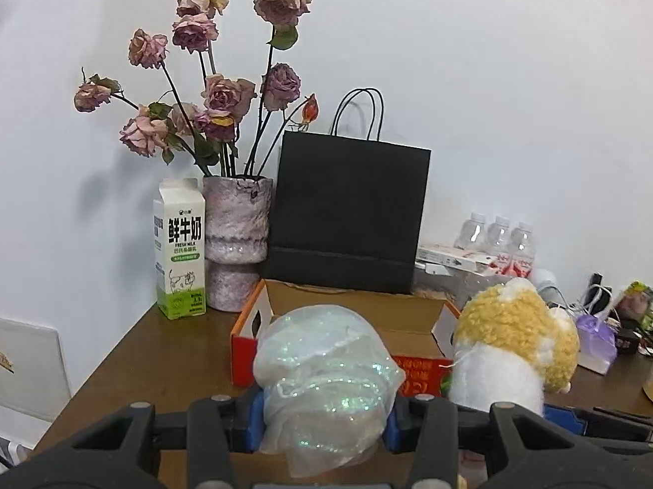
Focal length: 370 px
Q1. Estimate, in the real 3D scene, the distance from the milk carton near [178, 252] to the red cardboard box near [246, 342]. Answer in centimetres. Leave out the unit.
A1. 24.6

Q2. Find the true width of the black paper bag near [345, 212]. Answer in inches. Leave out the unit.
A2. 9.9

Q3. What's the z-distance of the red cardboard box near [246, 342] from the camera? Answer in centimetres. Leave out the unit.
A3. 42.0

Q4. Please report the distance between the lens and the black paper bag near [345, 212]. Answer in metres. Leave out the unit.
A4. 0.618

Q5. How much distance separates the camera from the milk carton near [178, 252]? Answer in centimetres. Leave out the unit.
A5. 57.4

